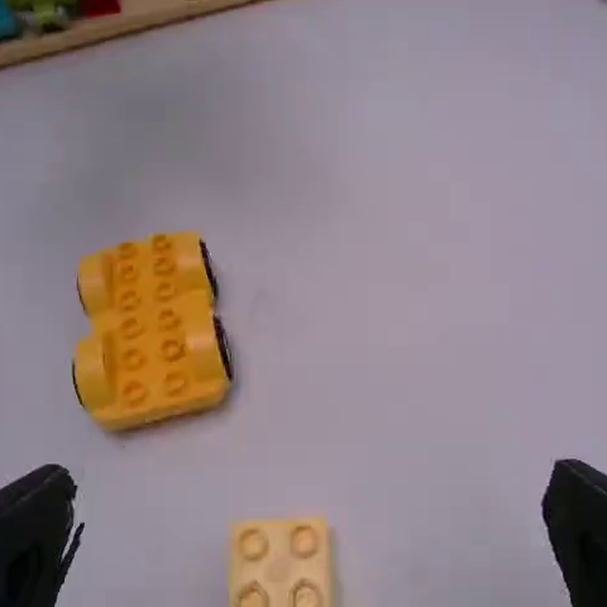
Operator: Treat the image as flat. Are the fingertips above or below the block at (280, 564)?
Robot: Above.
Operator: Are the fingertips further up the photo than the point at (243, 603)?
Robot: Yes.
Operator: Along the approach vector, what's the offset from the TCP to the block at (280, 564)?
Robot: 3.2 cm.
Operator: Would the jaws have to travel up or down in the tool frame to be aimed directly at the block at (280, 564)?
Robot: Down.
